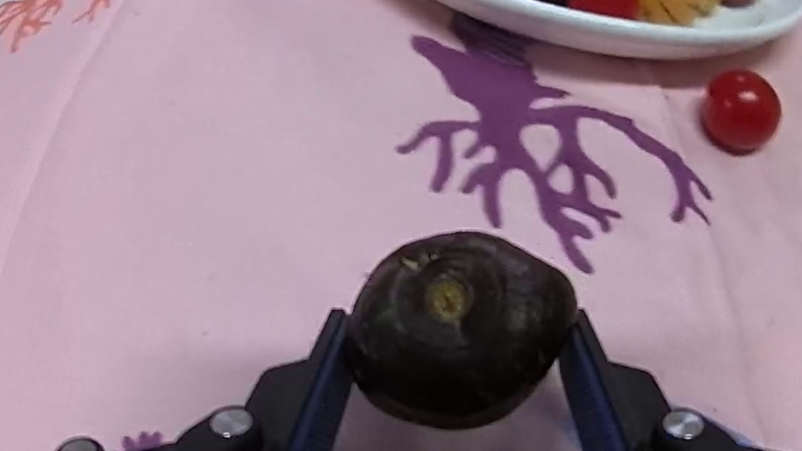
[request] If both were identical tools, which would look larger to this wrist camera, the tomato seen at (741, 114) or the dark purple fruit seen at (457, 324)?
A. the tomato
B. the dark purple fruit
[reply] B.
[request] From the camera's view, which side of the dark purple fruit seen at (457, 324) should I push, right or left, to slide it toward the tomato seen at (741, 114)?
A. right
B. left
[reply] B.
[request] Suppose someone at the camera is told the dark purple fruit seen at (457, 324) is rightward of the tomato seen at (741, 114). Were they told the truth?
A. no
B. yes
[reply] A.
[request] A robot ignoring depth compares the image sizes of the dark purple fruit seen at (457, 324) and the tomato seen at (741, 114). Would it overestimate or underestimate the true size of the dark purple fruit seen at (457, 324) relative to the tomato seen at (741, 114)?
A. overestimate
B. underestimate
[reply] A.
